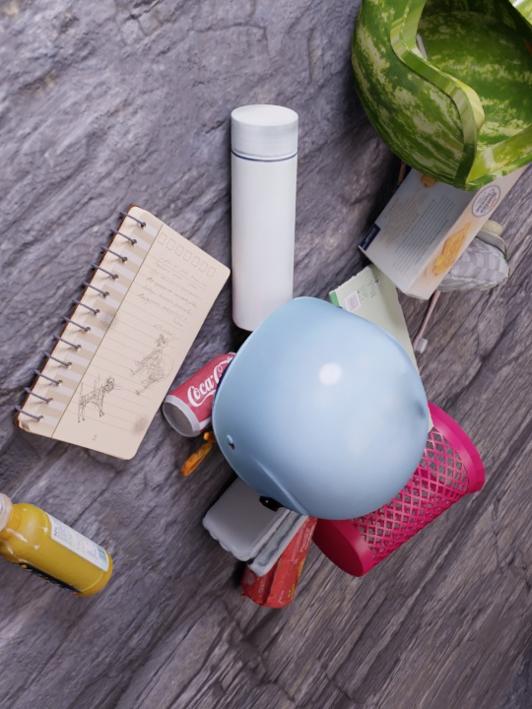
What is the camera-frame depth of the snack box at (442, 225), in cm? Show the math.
Edge pixels: (521, 168), (425, 299)
Real size across the line of sight ≈ 20.0 cm
Apparent size = √((521 − 425)² + (299 − 168)²) = 162 px
Focal length ≈ 900 px
Distance = focal length × real size / apparent size = 900 × 20.0 / 162 = 111.1 cm
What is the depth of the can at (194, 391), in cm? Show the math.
Edge pixels: (218, 355), (188, 437)
Real size across the line of sight ≈ 9.4 cm
Apparent size = √((218 − 188)² + (437 − 355)²) = 87 px
Distance = focal length × real size / apparent size = 900 × 9.4 / 87 = 97.2 cm
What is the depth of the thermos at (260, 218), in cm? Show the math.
Edge pixels: (258, 104), (258, 327)
Real size across the line of sight ≈ 22.8 cm
Apparent size = 327 − 104 = 223 px
Distance = focal length × real size / apparent size = 900 × 22.8 / 223 = 92.0 cm
